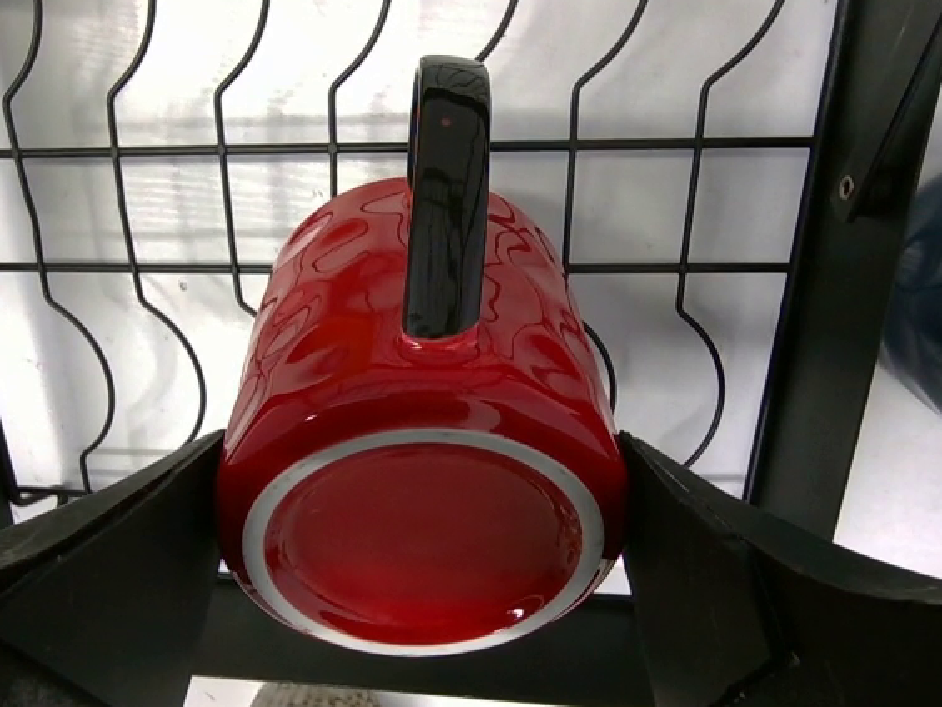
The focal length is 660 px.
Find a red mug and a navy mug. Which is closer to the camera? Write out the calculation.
Red mug: at (417, 426), depth ≈ 10.3 cm
Navy mug: at (934, 309), depth ≈ 17.6 cm
Compare the depths: 10.3 < 17.6
Answer: red mug
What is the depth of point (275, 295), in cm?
14.2
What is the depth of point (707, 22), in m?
0.190
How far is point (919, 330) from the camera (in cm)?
18.3
